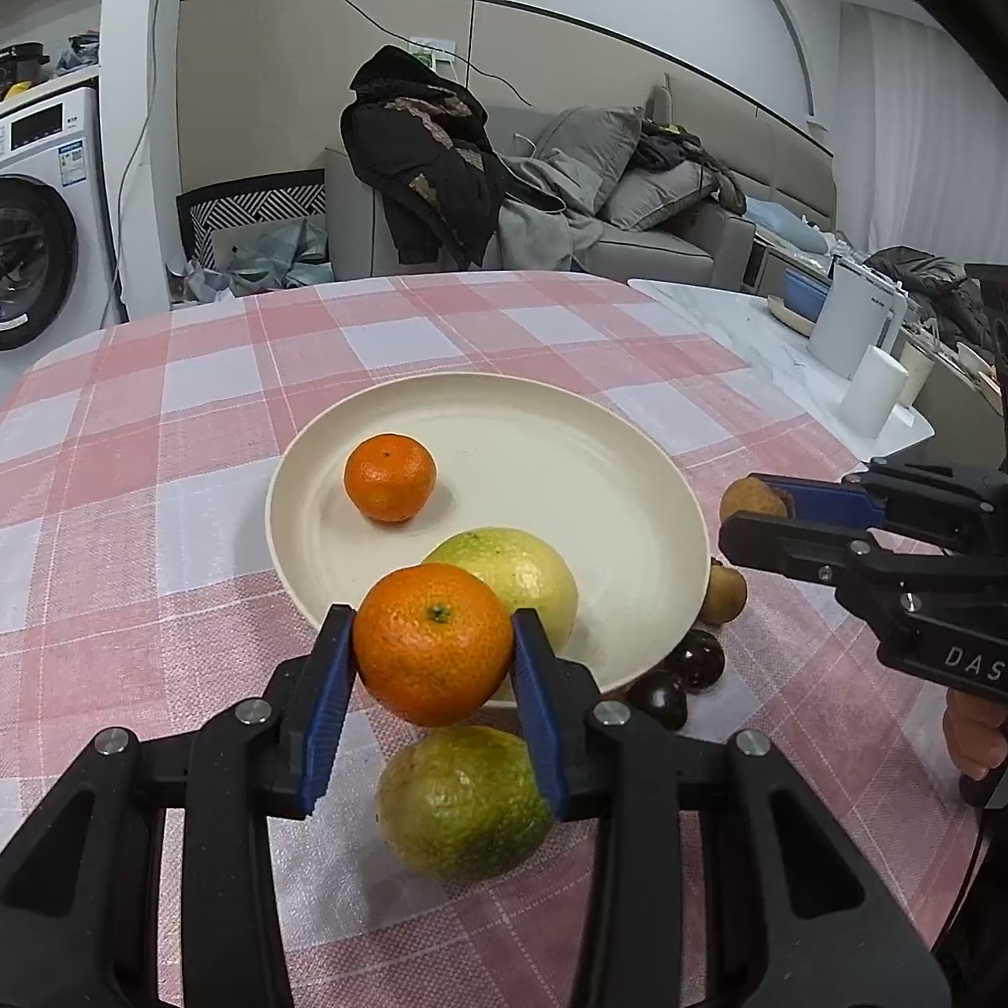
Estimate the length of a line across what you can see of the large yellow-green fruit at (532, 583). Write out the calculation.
Physical span ≈ 5.1 cm
Edges: (460, 534), (575, 613)
Span in the image = sqrt((575 - 460)^2 + (613 - 534)^2) = 140 px
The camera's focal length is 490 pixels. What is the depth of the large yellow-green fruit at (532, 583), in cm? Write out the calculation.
Distance from the camera = focal length * physical span / span in the image = 490 * 5.1 / 140 = 17.9 cm
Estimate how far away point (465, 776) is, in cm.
11.6
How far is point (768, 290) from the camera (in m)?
1.174
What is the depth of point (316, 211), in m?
1.627
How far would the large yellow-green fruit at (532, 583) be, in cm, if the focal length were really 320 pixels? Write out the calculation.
Distance from the camera = focal length * physical span / span in the image = 320 * 5.1 / 140 = 11.7 cm
